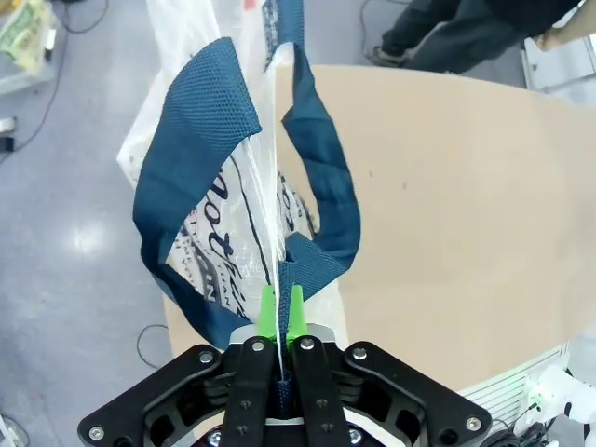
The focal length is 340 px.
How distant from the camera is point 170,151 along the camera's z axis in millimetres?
136

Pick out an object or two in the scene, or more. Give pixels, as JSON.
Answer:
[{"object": "shopping bag", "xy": [214, 242]}]

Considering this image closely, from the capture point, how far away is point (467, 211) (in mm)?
511

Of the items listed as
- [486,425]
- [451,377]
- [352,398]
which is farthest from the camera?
[451,377]

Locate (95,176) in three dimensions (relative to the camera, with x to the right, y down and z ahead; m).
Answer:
(-0.870, -0.261, 1.199)

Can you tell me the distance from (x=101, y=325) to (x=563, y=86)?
2.38m

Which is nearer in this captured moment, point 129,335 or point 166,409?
point 166,409

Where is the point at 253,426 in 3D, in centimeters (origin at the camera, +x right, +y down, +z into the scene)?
(-1.3, 4.7, 7.5)

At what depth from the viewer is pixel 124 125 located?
1209 millimetres

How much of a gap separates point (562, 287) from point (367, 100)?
22.24 inches

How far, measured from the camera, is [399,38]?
1.19 metres

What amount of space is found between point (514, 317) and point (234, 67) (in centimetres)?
64.4

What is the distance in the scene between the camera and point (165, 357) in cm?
129.2

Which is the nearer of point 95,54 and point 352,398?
point 352,398

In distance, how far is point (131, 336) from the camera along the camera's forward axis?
1261 mm

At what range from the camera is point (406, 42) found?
118.7 centimetres

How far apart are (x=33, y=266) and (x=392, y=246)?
1.51 metres

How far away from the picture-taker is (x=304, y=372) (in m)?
0.10
